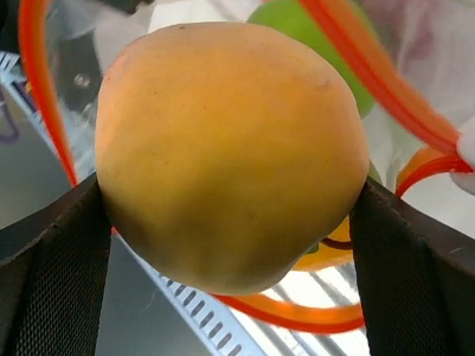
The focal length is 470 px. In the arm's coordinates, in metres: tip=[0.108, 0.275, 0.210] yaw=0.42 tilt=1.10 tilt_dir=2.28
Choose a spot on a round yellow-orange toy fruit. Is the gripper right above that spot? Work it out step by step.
Round yellow-orange toy fruit: at (232, 152)
Going straight down, the gripper lands at: (230, 208)
Error right in the image ≈ 0.023 m
Error up in the image ≈ 0.012 m
Image right, in the arm's axes = (cos(yaw), sin(yaw)) = (cos(0.42), sin(0.42)) = (0.913, 0.408)
Image up, in the arm's axes = (-sin(yaw), cos(yaw)) = (-0.408, 0.913)
Move = error right × image right + error up × image up = 0.023 × (0.913, 0.408) + 0.012 × (-0.408, 0.913) = (0.016, 0.020) m
New position = tip + move = (0.108, 0.275) + (0.016, 0.020) = (0.124, 0.295) m
Distance to move = √(0.016² + 0.020²) = 0.026 m
Lined up (within 0.02 m)? 0.026 ≥ 0.02, so no
